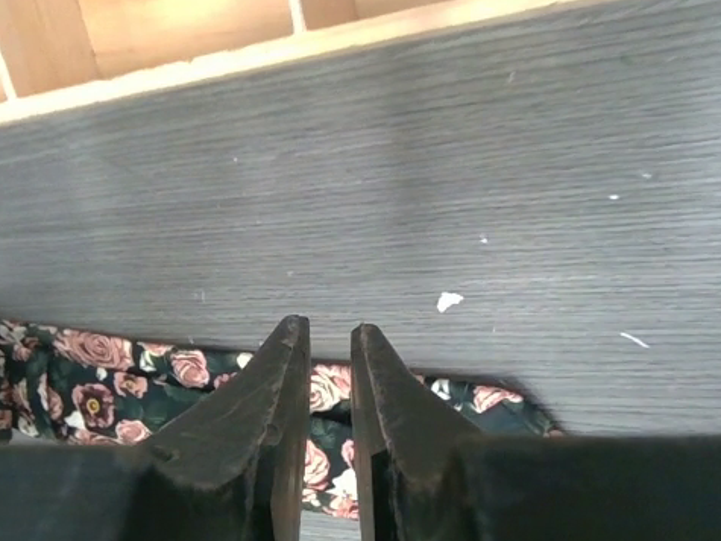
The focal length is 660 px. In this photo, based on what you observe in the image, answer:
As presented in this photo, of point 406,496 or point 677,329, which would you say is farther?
point 677,329

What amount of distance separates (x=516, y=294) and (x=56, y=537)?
21.6 centimetres

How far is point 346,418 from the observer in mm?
272

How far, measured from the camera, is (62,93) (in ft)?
0.679

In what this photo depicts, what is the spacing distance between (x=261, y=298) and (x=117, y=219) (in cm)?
7.3

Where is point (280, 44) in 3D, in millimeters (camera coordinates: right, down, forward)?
(-22, -62, 179)

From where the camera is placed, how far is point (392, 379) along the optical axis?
0.106 metres

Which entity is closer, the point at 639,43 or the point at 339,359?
the point at 639,43

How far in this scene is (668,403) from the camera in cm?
23.2

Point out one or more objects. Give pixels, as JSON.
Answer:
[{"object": "tie", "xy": [40, 373]}]

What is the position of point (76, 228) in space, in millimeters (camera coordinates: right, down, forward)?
(-126, -19, 286)

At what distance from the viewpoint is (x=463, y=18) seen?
0.164 meters

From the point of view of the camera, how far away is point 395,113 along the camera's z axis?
227mm

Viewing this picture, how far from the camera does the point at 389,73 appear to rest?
22.3 cm

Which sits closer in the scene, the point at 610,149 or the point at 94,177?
the point at 610,149

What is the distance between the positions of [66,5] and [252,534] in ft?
0.781

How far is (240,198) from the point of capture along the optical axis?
256 millimetres

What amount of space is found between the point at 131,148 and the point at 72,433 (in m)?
0.144
